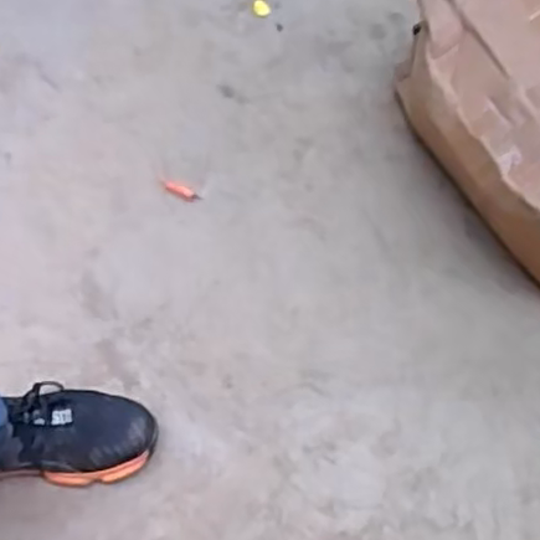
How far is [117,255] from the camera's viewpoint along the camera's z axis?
1057 millimetres

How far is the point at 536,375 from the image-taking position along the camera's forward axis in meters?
0.960

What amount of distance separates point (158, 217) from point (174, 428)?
0.289 m

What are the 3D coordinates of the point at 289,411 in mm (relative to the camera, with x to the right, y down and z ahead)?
(24, 168, 942)

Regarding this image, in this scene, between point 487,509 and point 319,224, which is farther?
point 319,224

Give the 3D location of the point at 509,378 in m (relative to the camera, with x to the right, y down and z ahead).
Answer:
(0.292, 0.132, 0.958)

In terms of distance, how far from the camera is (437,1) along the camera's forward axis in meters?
0.975

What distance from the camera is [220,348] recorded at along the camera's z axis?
986 mm

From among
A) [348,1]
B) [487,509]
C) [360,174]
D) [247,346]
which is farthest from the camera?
[348,1]

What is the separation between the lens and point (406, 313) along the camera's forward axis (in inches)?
38.96

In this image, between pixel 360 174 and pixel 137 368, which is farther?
pixel 360 174

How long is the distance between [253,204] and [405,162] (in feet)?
0.718

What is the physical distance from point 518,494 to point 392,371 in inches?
7.84

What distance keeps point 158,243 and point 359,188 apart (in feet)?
0.927

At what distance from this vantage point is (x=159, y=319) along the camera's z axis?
101.5cm

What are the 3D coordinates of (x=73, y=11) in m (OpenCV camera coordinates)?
(-0.304, -0.401, 1.260)

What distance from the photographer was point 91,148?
1.137 m

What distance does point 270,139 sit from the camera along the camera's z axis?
44.56 inches

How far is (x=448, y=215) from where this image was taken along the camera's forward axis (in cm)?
107.1

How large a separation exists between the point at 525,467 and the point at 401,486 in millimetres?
147

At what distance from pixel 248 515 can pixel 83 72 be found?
0.693 meters

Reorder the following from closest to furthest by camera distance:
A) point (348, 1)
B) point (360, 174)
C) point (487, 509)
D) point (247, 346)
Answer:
1. point (487, 509)
2. point (247, 346)
3. point (360, 174)
4. point (348, 1)

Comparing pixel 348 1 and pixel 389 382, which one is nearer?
pixel 389 382
